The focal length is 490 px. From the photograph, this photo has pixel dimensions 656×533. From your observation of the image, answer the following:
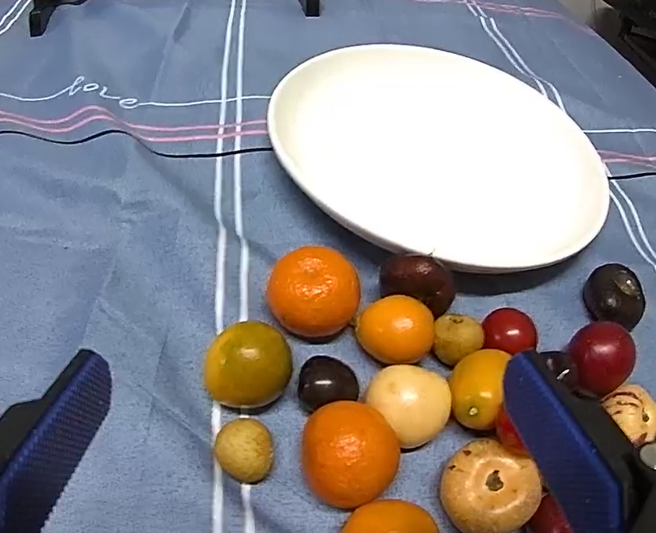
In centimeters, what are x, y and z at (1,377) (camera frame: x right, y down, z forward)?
(-16.4, 6.2, 20.4)

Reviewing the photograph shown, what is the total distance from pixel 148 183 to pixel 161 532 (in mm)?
203

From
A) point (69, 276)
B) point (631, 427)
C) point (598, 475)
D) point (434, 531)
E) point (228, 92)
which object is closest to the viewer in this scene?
point (598, 475)

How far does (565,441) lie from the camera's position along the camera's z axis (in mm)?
82

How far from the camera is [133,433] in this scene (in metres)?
0.198

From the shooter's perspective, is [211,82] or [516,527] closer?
[516,527]

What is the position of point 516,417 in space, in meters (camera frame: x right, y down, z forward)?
(0.044, 0.036, 0.104)

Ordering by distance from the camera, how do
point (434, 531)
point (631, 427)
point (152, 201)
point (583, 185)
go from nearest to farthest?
point (434, 531) → point (631, 427) → point (152, 201) → point (583, 185)

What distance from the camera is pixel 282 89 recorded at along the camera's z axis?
339 millimetres

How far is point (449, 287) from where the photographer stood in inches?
9.62

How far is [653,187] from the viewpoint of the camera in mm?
359

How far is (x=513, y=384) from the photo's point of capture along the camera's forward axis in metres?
0.108

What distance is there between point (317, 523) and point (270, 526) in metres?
0.020

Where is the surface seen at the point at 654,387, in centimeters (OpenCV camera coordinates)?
(20.0, 7.9, 24.5)

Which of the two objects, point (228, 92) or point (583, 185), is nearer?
point (583, 185)

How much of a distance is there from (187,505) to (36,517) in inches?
5.01

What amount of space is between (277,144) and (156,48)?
230 millimetres

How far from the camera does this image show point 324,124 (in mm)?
356

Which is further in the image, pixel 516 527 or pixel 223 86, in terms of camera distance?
pixel 223 86

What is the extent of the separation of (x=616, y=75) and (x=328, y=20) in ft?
1.202

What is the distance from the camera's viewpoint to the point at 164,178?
0.295 m

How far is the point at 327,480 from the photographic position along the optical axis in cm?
17.5

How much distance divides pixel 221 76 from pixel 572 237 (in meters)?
0.313
